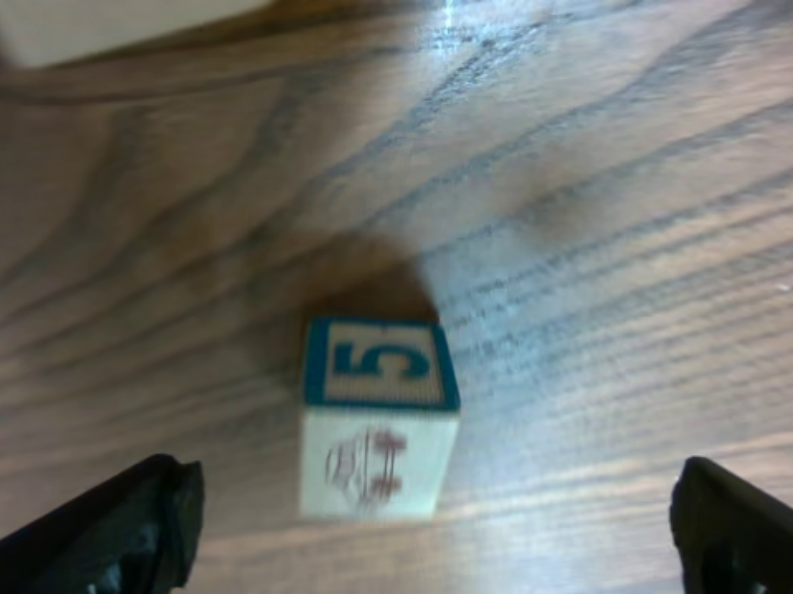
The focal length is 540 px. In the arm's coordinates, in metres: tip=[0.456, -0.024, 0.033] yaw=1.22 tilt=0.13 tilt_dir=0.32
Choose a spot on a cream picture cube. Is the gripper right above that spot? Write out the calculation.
Cream picture cube: at (379, 423)
Where the gripper would land: (408, 454)
Offset right in the picture ≈ -0.005 m
Offset up in the picture ≈ 0.009 m
Picture right, in the arm's axes = (cos(yaw), sin(yaw)) = (cos(1.22), sin(1.22)) = (0.344, 0.939)
Picture up, in the arm's axes = (-sin(yaw), cos(yaw)) = (-0.939, 0.344)
Move = offset right × picture right + offset up × picture up = -0.005 × (0.344, 0.939) + 0.009 × (-0.939, 0.344) = (-0.010, -0.002) m
Target = tip + move = (0.456, -0.024) + (-0.010, -0.002) = (0.446, -0.026) m
Length of the move = √((-0.010)² + (-0.002)²) = 0.010 m
Lined up (within 0.02 m)? 0.010 < 0.02, so yes
